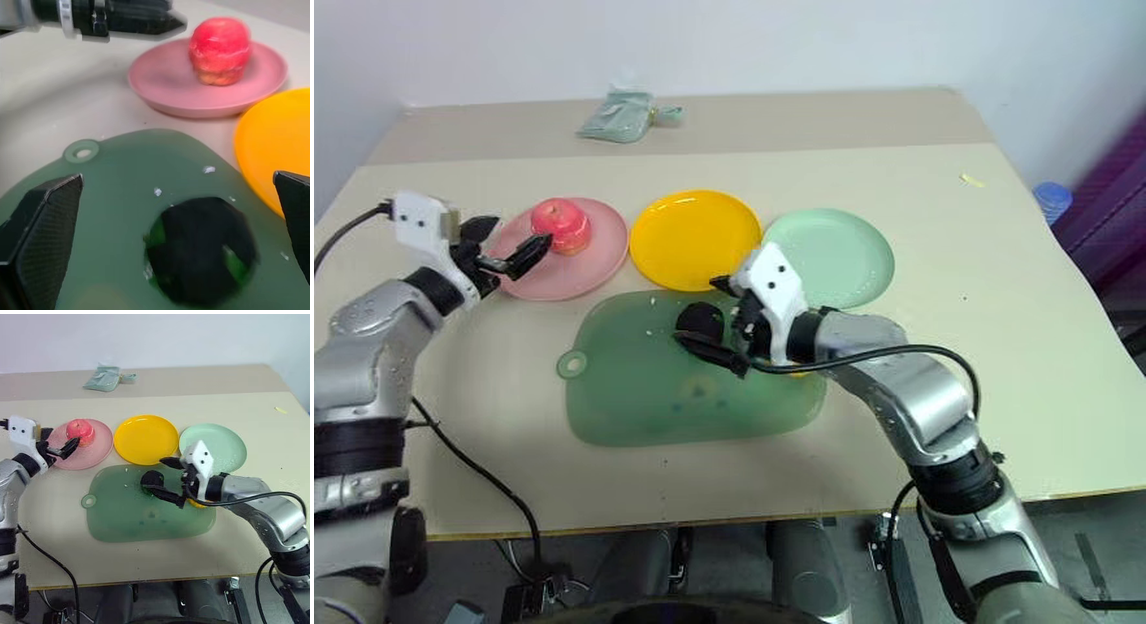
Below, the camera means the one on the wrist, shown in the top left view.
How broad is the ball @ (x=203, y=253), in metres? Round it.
0.06 metres

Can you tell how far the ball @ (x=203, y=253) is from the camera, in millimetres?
142 millimetres

